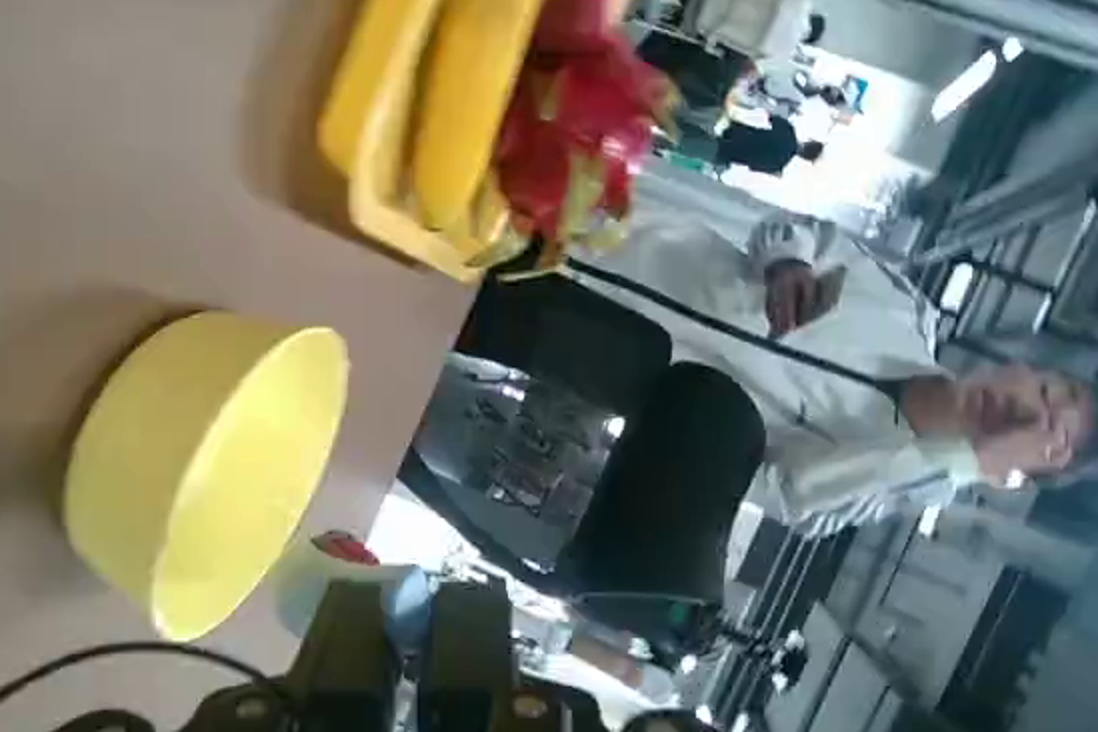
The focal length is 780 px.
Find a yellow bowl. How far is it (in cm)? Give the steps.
Pixel: (209, 435)
Opposite edges: (129, 595), (265, 324)
Apparent span = √((265 − 129)² + (595 − 324)²) = 303 px
True span ≈ 9.4 cm
Depth = focal length × true span ÷ apparent span = 780 × 9.4 ÷ 303 = 24.2 cm
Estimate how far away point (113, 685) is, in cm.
33.7
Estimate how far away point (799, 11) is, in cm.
453.1
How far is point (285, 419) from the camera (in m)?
0.32
